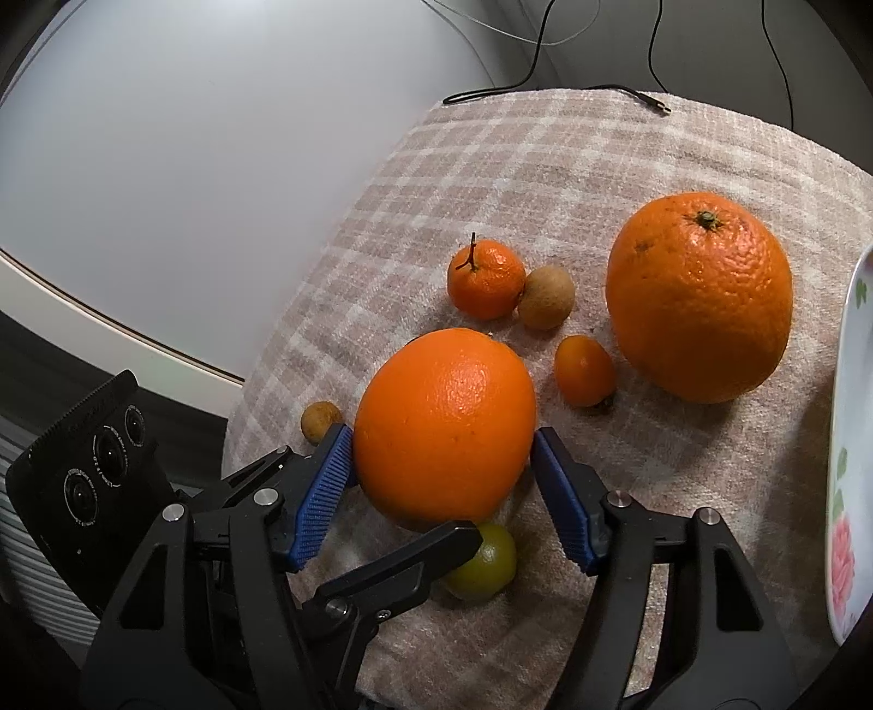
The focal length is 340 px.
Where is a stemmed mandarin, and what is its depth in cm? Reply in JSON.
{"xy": [485, 280], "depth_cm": 14.5}
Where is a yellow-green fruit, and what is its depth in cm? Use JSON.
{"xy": [483, 562], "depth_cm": 9.8}
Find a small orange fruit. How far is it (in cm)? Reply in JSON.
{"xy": [583, 371], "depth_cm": 11.6}
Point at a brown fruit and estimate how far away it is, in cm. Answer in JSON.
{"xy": [546, 297], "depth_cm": 13.5}
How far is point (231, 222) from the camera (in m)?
0.236
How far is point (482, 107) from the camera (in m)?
0.249
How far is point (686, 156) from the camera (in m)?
0.135
